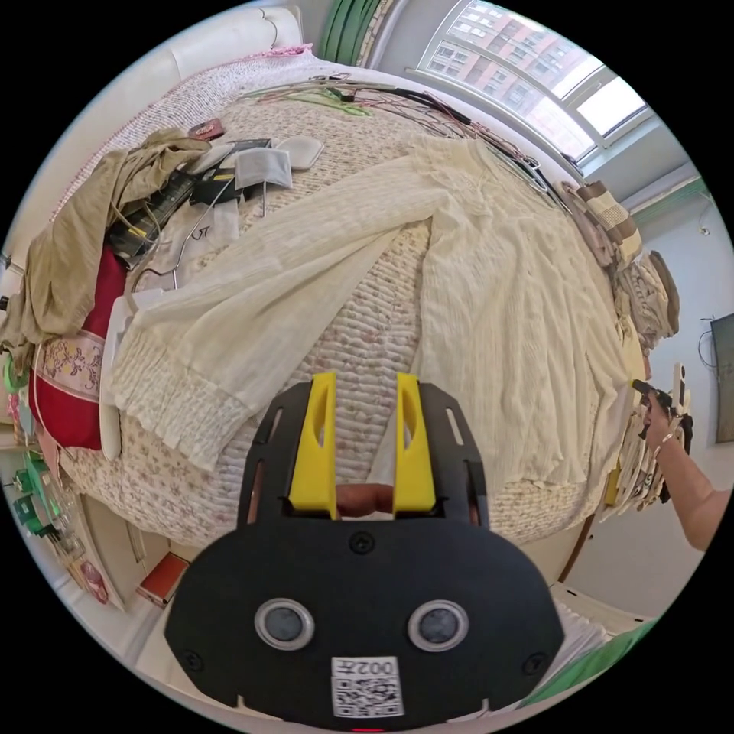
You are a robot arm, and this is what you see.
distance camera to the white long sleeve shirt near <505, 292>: 25.0 cm.
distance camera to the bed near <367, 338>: 20.8 cm.
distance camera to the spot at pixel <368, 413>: 18.9 cm.
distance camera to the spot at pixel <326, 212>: 22.3 cm.
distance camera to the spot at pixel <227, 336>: 16.0 cm.
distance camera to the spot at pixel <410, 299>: 23.4 cm.
